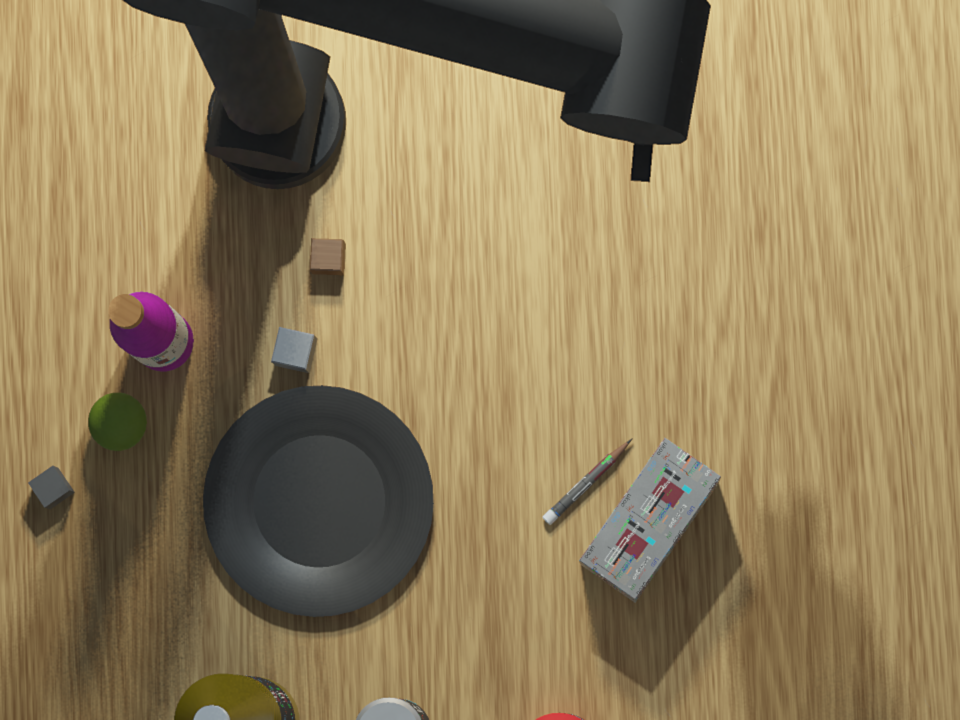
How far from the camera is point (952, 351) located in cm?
300.1

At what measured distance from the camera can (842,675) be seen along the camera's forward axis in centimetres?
297.1

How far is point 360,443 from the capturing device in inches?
118.66

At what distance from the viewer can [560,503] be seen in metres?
2.99

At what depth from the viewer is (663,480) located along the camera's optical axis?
292.1cm

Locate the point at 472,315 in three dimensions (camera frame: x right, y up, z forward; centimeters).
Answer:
(-0.7, 4.3, 302.9)

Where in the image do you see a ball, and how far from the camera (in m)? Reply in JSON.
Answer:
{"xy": [117, 421], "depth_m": 2.977}

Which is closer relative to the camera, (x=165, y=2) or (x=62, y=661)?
(x=165, y=2)

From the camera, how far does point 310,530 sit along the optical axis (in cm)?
300.8

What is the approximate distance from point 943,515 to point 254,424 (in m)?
0.67

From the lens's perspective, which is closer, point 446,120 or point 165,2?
point 165,2

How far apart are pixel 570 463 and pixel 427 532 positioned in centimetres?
15.4

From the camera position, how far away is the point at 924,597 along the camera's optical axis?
297.5 centimetres

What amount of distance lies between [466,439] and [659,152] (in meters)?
0.34

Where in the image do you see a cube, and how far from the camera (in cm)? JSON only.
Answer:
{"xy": [294, 350], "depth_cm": 299.8}

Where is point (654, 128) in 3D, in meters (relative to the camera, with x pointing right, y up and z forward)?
(0.137, 0.182, 2.442)

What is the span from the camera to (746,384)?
3.01 metres

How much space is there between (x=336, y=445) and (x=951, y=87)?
69.4cm

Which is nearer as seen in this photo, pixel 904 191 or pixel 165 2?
pixel 165 2
